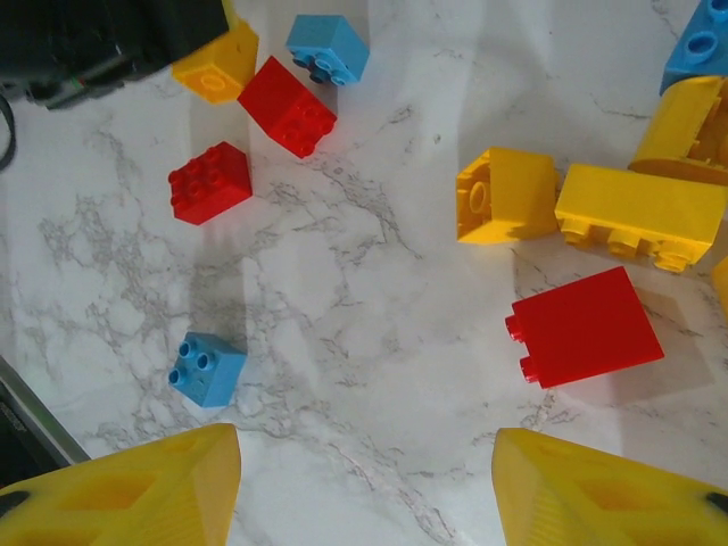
For the red lego located at column 585, row 329 and the yellow lego located at column 666, row 218, the object farther from the fingertips of the gripper is the yellow lego.
compared to the blue brick located at column 324, row 44, the red lego located at column 585, row 329 is more to the right in this shot.
best vertical move in the frame to get away from the blue brick located at column 324, row 44: down
